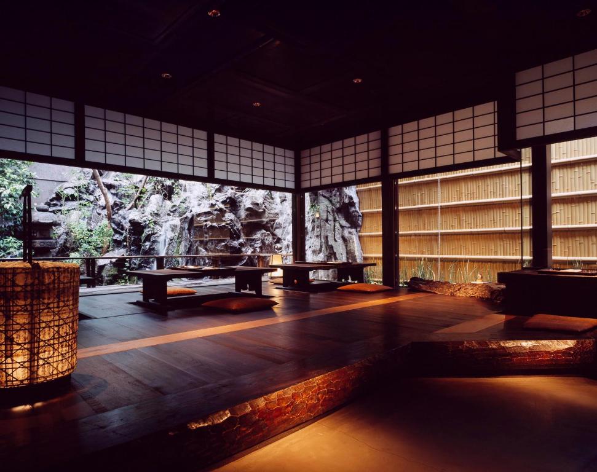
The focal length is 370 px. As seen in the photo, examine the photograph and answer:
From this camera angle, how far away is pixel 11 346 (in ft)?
5.14

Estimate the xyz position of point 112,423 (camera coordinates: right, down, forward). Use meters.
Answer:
(-0.69, 0.70, 1.40)

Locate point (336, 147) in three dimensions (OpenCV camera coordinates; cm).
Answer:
(71, -168, 712)

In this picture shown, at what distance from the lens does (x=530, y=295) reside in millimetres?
3600

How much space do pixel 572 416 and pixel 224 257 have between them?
968 cm

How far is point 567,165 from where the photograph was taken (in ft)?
17.7

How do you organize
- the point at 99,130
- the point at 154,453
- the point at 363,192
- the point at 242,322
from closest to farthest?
the point at 154,453, the point at 242,322, the point at 99,130, the point at 363,192

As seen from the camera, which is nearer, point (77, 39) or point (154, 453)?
point (154, 453)

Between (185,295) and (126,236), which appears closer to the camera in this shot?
(185,295)

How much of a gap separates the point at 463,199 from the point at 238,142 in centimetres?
419

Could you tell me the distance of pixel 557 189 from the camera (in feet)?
18.0

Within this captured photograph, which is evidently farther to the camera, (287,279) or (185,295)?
(287,279)

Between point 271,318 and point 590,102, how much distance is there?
12.8 ft

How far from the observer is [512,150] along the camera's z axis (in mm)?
4391

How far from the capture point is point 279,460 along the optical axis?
1.57m

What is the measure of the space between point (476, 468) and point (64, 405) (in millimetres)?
1743

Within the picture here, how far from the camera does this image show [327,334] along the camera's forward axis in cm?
293

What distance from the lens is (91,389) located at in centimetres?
180

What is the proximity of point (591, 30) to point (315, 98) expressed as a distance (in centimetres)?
298

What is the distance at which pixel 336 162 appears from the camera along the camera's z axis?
711 centimetres

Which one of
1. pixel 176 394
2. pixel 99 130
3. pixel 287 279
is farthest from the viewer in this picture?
pixel 287 279

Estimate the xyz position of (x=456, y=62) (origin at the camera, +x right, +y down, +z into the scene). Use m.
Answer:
(1.74, -1.92, 4.13)

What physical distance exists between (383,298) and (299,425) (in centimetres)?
320
